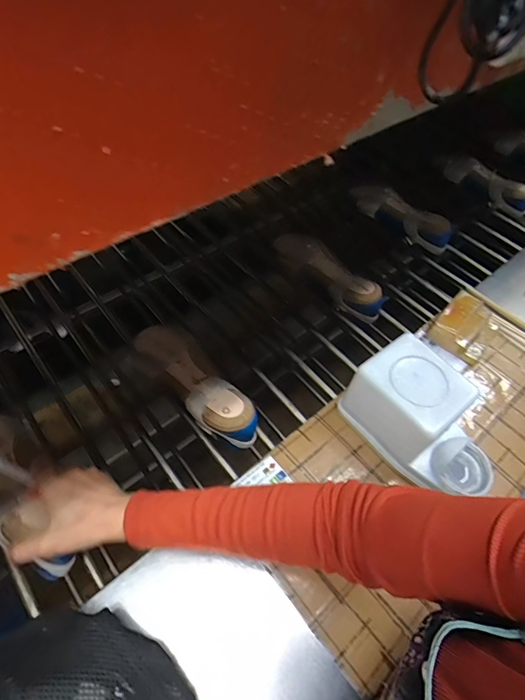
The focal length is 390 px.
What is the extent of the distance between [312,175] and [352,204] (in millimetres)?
107

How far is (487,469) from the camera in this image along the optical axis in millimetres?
457

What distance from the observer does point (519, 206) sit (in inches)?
35.82

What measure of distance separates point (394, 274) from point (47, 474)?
2.317ft

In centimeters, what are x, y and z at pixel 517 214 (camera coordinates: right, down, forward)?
(59.9, -31.7, 90.5)

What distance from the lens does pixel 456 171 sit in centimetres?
91.7

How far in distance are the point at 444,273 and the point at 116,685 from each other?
811 millimetres

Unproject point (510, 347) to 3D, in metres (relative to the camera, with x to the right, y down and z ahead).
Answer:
(0.392, -0.005, 0.610)

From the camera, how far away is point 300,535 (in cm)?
34.3

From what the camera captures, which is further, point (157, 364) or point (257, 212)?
point (257, 212)

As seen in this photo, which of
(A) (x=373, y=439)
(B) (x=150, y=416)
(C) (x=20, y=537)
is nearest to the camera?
(C) (x=20, y=537)

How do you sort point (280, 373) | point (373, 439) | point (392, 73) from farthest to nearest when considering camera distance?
point (280, 373) > point (373, 439) > point (392, 73)

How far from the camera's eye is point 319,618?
0.387 meters

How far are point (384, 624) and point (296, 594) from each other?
0.092 meters

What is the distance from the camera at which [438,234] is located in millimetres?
779

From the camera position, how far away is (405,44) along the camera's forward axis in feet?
0.600

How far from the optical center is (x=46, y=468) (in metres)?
0.409

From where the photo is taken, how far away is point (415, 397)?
1.385ft

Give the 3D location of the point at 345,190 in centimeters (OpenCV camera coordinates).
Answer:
(18.0, -34.4, 83.3)

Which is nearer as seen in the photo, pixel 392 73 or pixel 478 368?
pixel 392 73

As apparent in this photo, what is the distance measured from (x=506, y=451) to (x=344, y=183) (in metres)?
0.611

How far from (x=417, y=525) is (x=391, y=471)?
19.2cm

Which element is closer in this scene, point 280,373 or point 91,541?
point 91,541
